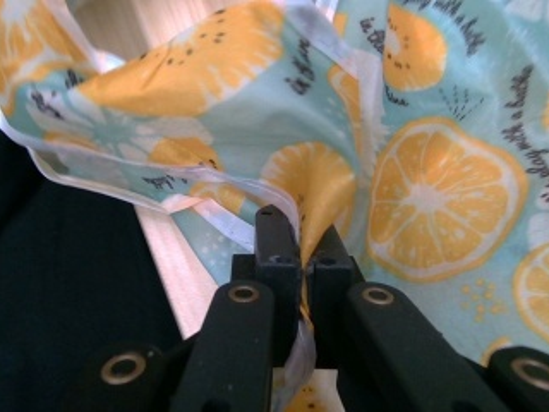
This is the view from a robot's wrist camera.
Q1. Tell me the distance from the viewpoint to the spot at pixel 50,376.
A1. The camera is 172 millimeters from the spot at pixel 50,376.

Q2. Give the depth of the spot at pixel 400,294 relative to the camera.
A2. The spot at pixel 400,294 sits about 73 millimeters away.

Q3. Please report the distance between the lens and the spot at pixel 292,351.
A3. It's roughly 83 millimeters from the lens.

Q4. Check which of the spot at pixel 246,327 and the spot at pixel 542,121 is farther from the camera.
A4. My answer is the spot at pixel 542,121.

